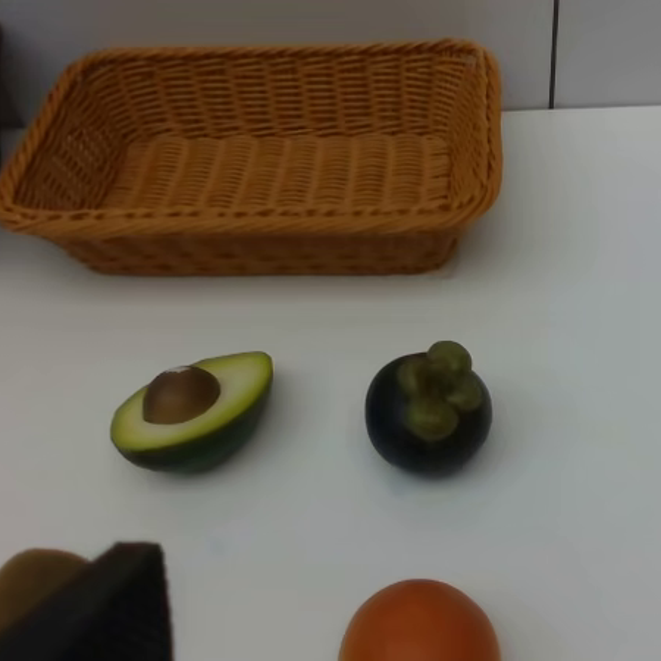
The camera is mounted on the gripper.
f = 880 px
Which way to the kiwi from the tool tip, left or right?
left

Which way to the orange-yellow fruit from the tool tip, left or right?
left

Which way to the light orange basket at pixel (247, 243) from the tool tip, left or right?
left

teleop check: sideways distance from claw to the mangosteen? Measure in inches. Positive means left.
0.3

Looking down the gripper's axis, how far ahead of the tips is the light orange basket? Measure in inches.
16.4

